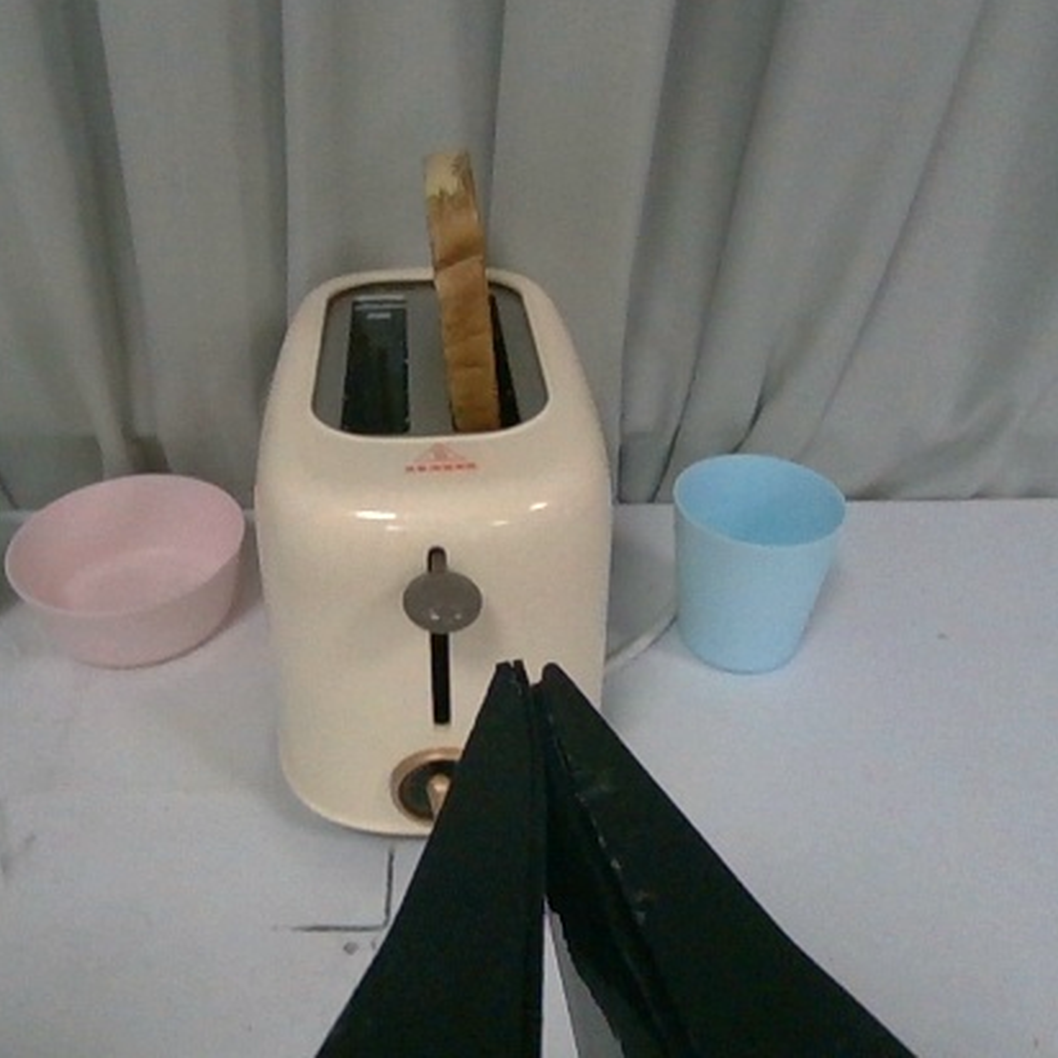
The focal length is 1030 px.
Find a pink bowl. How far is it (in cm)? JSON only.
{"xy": [127, 563], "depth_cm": 56.1}
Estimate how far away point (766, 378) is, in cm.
53.9
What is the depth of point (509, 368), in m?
0.41
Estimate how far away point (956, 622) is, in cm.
50.8
